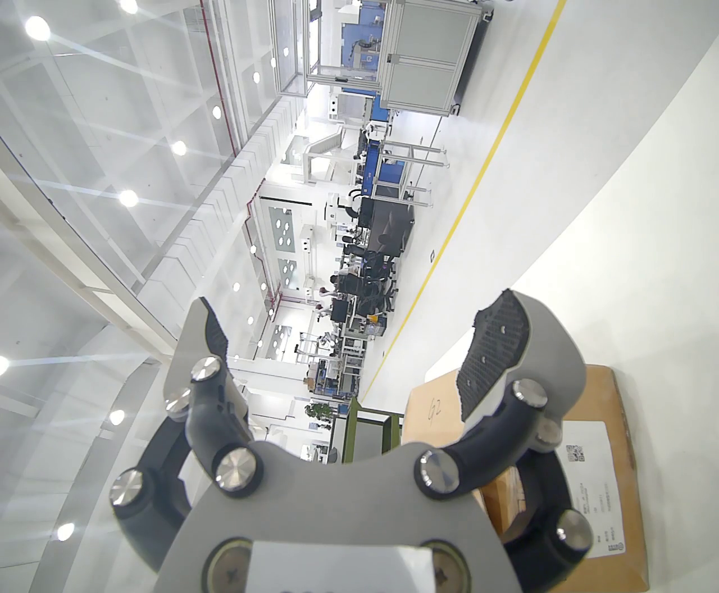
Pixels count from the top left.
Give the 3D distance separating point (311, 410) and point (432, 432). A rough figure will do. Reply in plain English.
Point (432, 432) lies at a distance from point (311, 410) of about 620 cm.

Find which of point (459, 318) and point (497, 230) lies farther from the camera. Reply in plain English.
Given point (459, 318) and point (497, 230), the farther one from the lens is point (459, 318).

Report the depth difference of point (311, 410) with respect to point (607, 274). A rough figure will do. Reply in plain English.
The additional distance from the camera to point (311, 410), beyond point (607, 274), is 565 cm.

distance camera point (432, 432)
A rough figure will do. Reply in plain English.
The range from the camera to point (432, 432) is 40 cm.

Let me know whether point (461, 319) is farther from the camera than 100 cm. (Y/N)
Y

